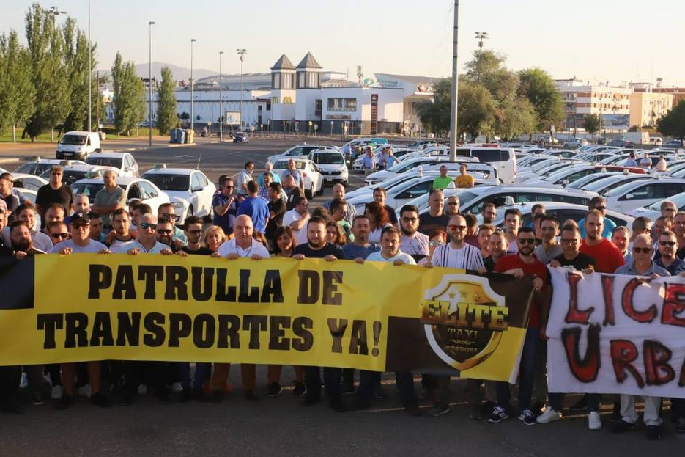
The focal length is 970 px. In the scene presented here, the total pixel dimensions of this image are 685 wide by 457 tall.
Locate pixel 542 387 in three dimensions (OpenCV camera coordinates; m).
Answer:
(1.91, 1.52, 9.15)

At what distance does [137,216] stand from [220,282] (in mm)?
1580

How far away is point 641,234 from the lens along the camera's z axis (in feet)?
28.2

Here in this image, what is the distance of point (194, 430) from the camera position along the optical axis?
322 inches

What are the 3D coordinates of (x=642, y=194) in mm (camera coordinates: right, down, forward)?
(7204, -823, 22784)

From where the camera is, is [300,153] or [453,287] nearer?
[453,287]

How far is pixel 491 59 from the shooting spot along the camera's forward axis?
7223 centimetres

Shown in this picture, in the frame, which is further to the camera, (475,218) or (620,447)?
(475,218)

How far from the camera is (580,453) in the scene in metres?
7.70

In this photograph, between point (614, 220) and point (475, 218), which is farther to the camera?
point (614, 220)

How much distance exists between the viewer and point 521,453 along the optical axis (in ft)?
25.2

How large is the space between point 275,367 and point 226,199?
5978 mm

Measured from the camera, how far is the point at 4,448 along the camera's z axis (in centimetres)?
772

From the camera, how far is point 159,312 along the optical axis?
29.2 feet

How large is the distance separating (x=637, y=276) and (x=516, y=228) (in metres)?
2.39

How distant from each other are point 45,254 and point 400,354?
3.33m

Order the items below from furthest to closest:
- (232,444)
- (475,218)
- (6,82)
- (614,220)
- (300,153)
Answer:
(6,82)
(300,153)
(614,220)
(475,218)
(232,444)

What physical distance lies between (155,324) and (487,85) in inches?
2554

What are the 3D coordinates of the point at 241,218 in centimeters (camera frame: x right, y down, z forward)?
(-93, -9, 898)

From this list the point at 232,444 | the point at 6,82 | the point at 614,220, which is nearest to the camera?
the point at 232,444

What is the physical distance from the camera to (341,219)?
42.6 ft

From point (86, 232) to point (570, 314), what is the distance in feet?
14.7

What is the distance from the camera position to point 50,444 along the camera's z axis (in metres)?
7.81
